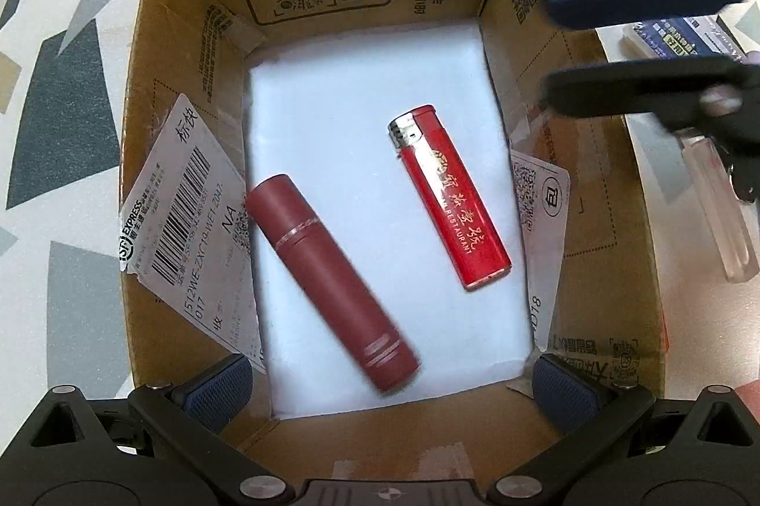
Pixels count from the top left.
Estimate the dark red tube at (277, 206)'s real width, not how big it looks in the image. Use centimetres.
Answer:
2.4 centimeters.
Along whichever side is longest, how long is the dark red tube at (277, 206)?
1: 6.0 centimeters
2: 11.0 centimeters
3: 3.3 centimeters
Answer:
2
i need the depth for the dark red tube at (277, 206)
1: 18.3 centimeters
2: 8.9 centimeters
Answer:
1
